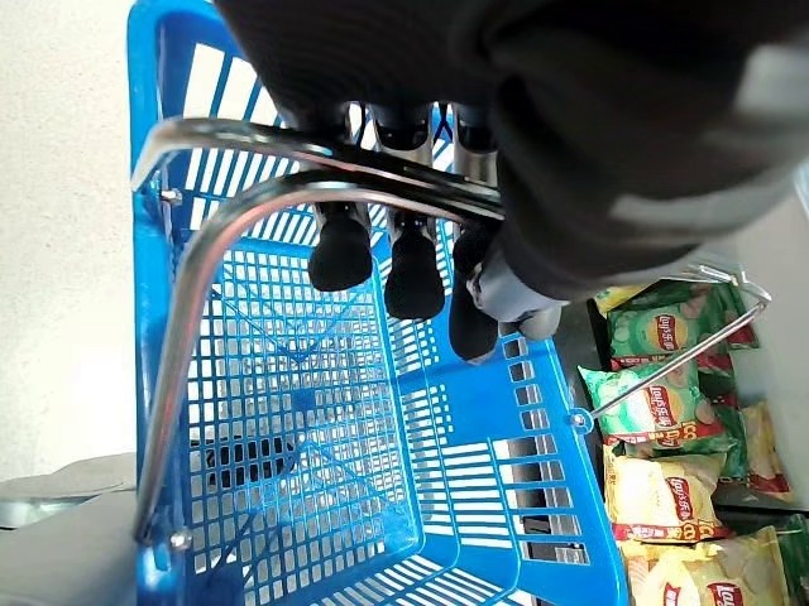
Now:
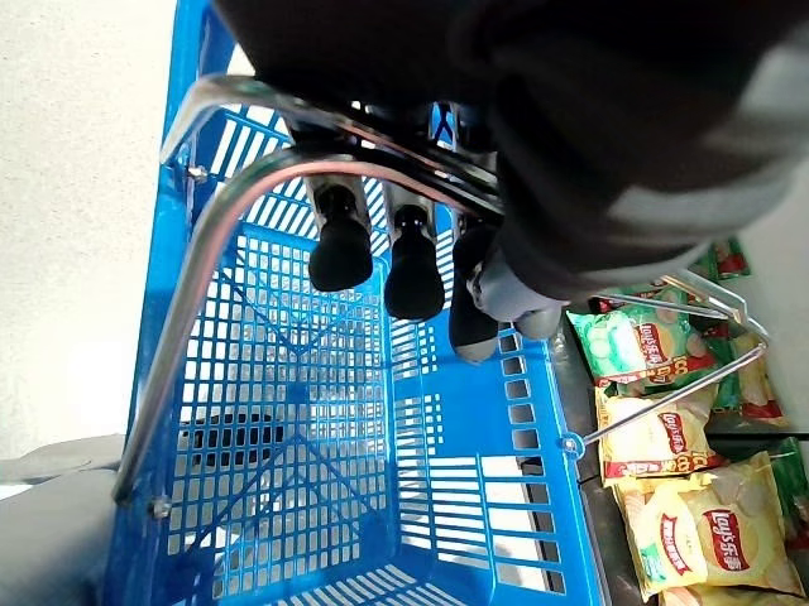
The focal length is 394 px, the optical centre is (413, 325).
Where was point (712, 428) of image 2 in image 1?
[719, 499]
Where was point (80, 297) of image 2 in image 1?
[121, 310]
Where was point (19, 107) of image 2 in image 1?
[92, 135]
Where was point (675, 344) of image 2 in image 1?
[685, 408]
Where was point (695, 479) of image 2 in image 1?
[701, 549]
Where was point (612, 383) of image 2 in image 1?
[620, 442]
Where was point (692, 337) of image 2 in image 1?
[701, 403]
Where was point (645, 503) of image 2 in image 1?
[649, 570]
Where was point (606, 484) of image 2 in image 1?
hidden
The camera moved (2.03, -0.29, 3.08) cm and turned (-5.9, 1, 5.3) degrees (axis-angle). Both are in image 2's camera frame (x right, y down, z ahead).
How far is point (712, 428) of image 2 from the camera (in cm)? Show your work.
In image 1: (719, 499)
Lens distortion: small
Corrected for the turn = (719, 499) rotated by (5.9, -1, -5.3) degrees = (710, 424)
Shift in y = 424 - 428 = -4 px, too small to triangulate
Depth by eye ≈ 83.5 cm
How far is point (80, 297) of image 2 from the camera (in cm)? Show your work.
In image 1: (121, 310)
Lens distortion: small
Corrected for the turn = (121, 310) rotated by (5.9, -1, -5.3) degrees = (106, 297)
Shift in x = 106 - 80 = 26 px
Pixels from centre = 106 - 413 = -307 px
Depth = (focal length × move right - pixels from centre × move ahead) / shift = (394 × 2.03 - (-307) × 3.08) / 26 = (799.82 - (-945.56)) / 26 = 1745.38 / 26 = 67.1 cm
